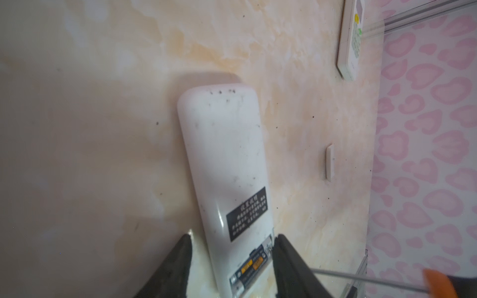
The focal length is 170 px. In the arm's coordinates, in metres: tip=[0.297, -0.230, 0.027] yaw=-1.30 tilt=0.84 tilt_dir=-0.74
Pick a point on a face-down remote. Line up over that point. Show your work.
Face-down remote: at (224, 160)
Spot straight below the gripper: (229, 244)
Offset right in the image ~ -0.004 m
Offset up in the image ~ 0.046 m
Image right, in the arm's axes = (cos(yaw), sin(yaw)) = (cos(-1.30), sin(-1.30)) = (0.267, -0.964)
Image up, in the arm's axes = (-sin(yaw), cos(yaw)) = (0.964, 0.267)
Move = offset right * image right + offset up * image up = -0.004 * (0.267, -0.964) + 0.046 * (0.964, 0.267) = (0.043, 0.016) m
Target = tip + move = (0.297, -0.230) + (0.043, 0.016) = (0.340, -0.214) m
Length of the move = sqrt(0.043**2 + 0.016**2) = 0.046 m
Already lined up (within 0.02 m)? 0.046 >= 0.02, so no
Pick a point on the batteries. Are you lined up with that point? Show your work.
Batteries: at (249, 265)
Spot straight below the gripper: (229, 244)
Offset right in the image ~ 0.017 m
Offset up in the image ~ -0.020 m
Image right, in the arm's axes = (cos(yaw), sin(yaw)) = (cos(-1.30), sin(-1.30)) = (0.267, -0.964)
Image up, in the arm's axes = (-sin(yaw), cos(yaw)) = (0.964, 0.267)
Move = offset right * image right + offset up * image up = 0.017 * (0.267, -0.964) + (-0.020) * (0.964, 0.267) = (-0.015, -0.022) m
Target = tip + move = (0.297, -0.230) + (-0.015, -0.022) = (0.282, -0.252) m
Length of the move = sqrt((-0.015)**2 + (-0.022)**2) = 0.027 m
Lined up (within 0.02 m)? 0.027 >= 0.02, so no
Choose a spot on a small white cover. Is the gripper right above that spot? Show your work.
Small white cover: at (329, 162)
Spot straight below the gripper: (229, 244)
Offset right in the image ~ 0.208 m
Offset up in the image ~ 0.022 m
Image right, in the arm's axes = (cos(yaw), sin(yaw)) = (cos(-1.30), sin(-1.30)) = (0.267, -0.964)
Image up, in the arm's axes = (-sin(yaw), cos(yaw)) = (0.964, 0.267)
Move = offset right * image right + offset up * image up = 0.208 * (0.267, -0.964) + 0.022 * (0.964, 0.267) = (0.077, -0.195) m
Target = tip + move = (0.297, -0.230) + (0.077, -0.195) = (0.374, -0.425) m
Length of the move = sqrt(0.077**2 + (-0.195)**2) = 0.210 m
Lined up (within 0.02 m)? 0.210 >= 0.02, so no
